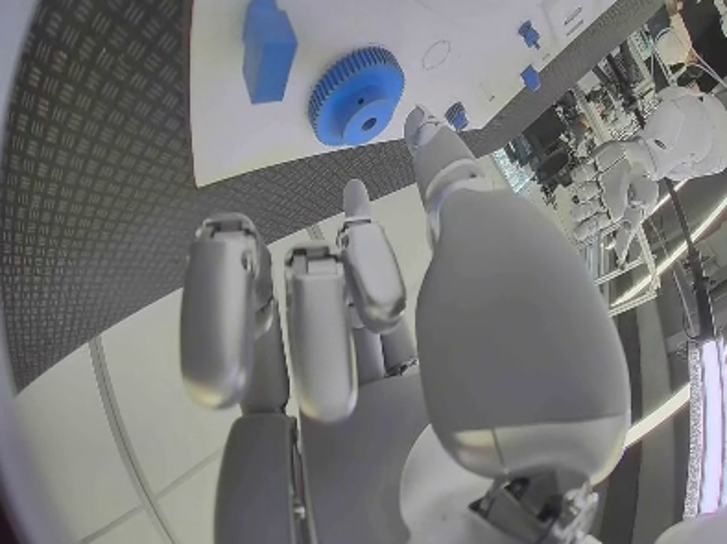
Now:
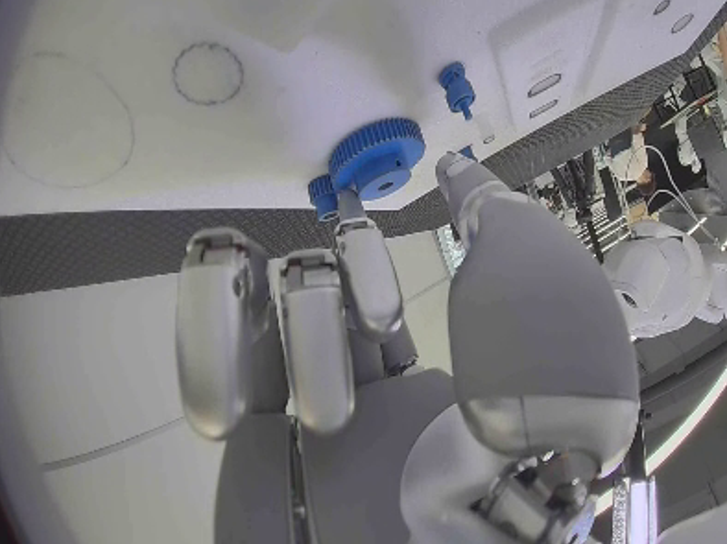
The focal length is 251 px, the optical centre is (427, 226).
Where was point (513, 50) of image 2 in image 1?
[554, 7]
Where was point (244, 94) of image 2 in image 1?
[444, 59]
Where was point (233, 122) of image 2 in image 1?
[433, 75]
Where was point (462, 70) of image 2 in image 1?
[530, 24]
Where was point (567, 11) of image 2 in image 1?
out of view
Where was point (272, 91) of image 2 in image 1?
[454, 55]
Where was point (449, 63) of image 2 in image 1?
[523, 23]
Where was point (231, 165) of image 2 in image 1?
[419, 101]
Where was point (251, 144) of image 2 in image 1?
[434, 86]
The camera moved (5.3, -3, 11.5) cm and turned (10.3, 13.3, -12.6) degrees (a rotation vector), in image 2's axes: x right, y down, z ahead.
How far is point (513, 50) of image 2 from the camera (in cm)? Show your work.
Same point in image 1: (554, 7)
Lens distortion: too large to triangulate
Depth by eye ~ 10.5 cm
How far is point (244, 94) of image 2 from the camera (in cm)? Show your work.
Same point in image 1: (444, 59)
Lens distortion: too large to triangulate
Depth by eye ~ 6.9 cm
